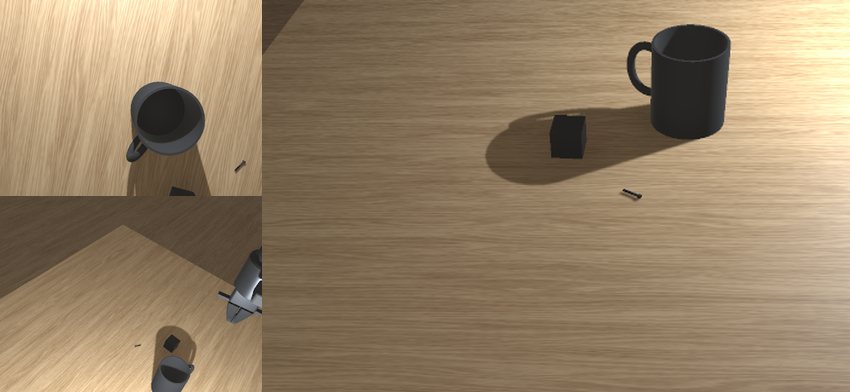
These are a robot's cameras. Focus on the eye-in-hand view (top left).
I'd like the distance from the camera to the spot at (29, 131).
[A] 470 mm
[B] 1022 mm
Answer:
A
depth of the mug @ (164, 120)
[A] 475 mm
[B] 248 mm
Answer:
A
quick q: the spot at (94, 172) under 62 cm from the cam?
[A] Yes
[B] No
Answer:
A
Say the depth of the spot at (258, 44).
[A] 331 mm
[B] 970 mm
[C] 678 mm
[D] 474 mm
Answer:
D
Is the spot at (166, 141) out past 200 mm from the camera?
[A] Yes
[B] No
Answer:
A
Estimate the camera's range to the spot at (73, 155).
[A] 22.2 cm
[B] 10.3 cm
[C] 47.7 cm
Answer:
C
